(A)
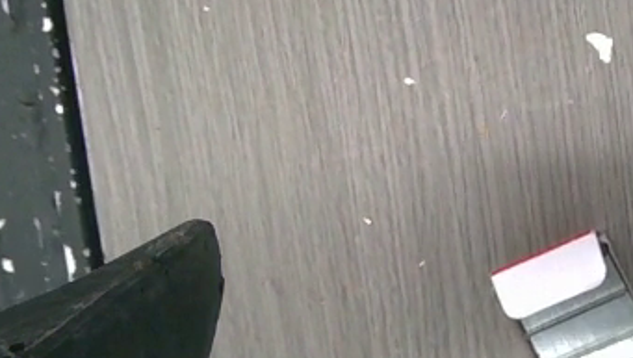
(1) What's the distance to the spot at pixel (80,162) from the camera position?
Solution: 31.9 cm
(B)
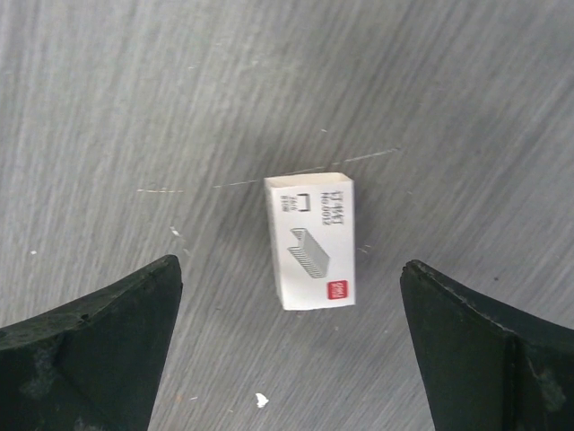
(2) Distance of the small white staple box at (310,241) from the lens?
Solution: 15.1 cm
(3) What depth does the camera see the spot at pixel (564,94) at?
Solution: 13.7 cm
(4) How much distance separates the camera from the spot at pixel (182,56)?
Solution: 14.6 cm
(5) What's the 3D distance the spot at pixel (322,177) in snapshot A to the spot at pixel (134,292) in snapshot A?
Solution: 16.3 cm
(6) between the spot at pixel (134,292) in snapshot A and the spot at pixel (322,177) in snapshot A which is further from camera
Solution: the spot at pixel (322,177) in snapshot A
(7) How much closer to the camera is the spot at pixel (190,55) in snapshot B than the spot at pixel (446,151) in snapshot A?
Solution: 11.4 cm
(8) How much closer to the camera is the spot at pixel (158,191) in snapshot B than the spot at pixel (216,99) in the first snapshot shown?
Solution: 12.4 cm
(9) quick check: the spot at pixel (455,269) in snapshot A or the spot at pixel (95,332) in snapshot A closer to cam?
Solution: the spot at pixel (95,332) in snapshot A
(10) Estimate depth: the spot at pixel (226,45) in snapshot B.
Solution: 14.3 cm
